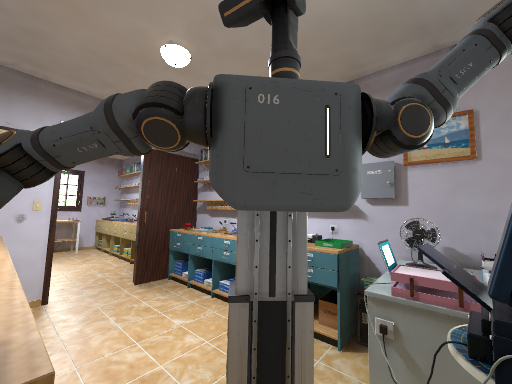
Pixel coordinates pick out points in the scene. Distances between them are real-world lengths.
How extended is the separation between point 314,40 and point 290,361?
231.8cm

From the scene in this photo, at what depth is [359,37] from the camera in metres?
1.95

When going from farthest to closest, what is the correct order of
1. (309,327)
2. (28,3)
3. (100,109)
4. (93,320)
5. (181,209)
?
(181,209)
(93,320)
(28,3)
(309,327)
(100,109)

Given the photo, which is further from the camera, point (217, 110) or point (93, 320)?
point (93, 320)

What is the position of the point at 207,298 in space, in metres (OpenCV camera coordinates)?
(-0.632, 1.388, 2.936)

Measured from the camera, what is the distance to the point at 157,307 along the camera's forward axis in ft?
8.62

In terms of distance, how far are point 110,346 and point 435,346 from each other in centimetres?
226.3

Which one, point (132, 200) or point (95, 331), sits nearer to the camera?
point (95, 331)

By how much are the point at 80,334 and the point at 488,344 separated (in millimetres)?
2767

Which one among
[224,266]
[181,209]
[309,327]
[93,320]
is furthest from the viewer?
[181,209]

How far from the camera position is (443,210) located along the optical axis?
1956 mm

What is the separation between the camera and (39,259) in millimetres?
2608

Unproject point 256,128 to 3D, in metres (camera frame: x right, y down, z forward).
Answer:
(0.001, -0.101, 0.358)

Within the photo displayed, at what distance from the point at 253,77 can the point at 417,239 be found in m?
2.00

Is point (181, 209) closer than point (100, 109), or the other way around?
point (100, 109)

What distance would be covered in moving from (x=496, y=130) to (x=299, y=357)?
2376mm

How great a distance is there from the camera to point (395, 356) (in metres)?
1.13

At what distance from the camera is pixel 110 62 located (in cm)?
235.9

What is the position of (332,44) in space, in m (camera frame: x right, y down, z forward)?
(0.692, -1.333, 2.036)

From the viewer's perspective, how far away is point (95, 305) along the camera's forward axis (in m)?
2.64

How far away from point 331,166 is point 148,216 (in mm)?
3666

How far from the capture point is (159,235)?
3.64 m

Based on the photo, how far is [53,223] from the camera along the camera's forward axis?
8.870ft
